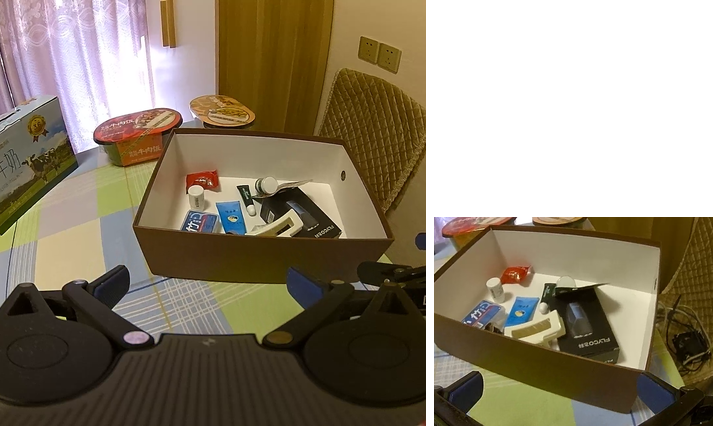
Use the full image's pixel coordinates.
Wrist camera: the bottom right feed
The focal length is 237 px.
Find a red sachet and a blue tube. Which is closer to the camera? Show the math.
Red sachet: pixel (514, 273), depth ≈ 47.4 cm
Blue tube: pixel (523, 310), depth ≈ 42.3 cm
Compare the depths: 42.3 < 47.4
Answer: blue tube
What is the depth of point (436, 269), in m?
0.58
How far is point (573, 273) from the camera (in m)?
0.47
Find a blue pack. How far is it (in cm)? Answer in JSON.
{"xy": [481, 315], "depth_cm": 39.4}
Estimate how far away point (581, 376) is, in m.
0.24
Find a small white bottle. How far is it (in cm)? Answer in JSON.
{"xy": [495, 288], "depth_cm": 42.6}
